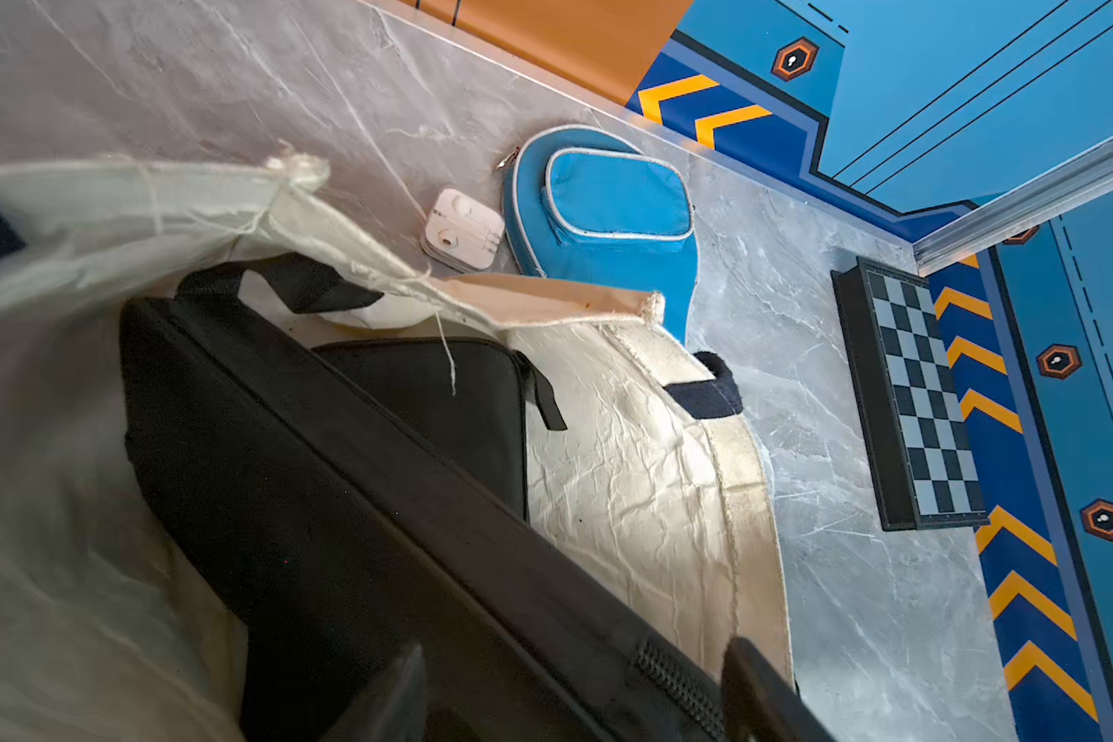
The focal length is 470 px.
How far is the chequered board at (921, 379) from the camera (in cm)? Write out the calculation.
Physical size: about 30.1 cm
Edges: (898, 273), (952, 515)
Apparent size = sqrt((952 - 898)^2 + (515 - 273)^2) = 248 px
Distance from the camera = focal length * physical size / apparent size = 470 * 30.1 / 248 = 57.0 cm
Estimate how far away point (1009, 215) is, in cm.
70.0
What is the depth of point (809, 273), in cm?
61.8
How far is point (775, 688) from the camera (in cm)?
7.7
